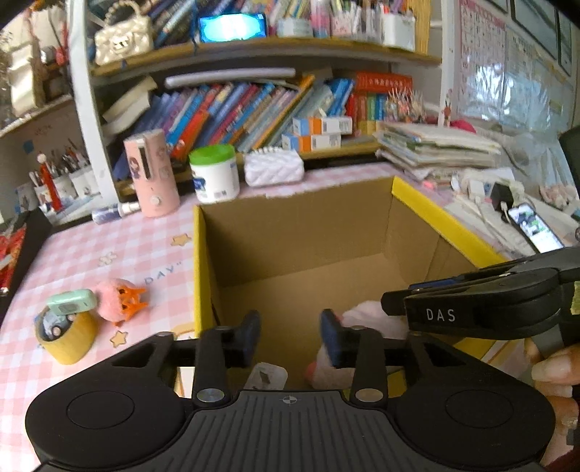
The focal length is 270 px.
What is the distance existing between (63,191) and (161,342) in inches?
32.35

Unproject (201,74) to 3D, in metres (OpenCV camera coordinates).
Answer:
(-0.197, -0.382, 0.477)

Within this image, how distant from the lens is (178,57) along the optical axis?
1.440 ft

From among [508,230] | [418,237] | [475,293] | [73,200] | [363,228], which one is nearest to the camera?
[475,293]

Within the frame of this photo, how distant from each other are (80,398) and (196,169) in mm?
484

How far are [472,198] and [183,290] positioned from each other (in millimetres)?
582

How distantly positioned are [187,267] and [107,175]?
327 millimetres

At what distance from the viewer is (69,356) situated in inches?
8.74

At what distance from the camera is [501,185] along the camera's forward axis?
0.454 m

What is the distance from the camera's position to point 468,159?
0.513 meters

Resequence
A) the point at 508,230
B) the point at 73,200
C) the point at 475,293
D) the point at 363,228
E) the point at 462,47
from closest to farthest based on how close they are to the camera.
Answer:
the point at 475,293, the point at 363,228, the point at 508,230, the point at 73,200, the point at 462,47

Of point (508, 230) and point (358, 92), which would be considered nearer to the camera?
point (508, 230)

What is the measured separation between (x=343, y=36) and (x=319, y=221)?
51.4 centimetres

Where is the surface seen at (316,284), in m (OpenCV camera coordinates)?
(0.031, 0.042, 0.334)

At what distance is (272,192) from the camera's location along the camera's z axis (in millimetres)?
550

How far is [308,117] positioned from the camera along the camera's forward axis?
0.641 metres

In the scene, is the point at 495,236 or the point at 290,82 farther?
the point at 290,82

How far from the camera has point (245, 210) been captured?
11.04 inches

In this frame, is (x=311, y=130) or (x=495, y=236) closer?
(x=495, y=236)

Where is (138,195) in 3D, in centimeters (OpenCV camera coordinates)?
(-30.2, -10.9, 46.7)

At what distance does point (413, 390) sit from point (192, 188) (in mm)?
595

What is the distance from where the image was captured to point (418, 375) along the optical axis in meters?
0.068

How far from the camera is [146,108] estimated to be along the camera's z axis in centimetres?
47.8
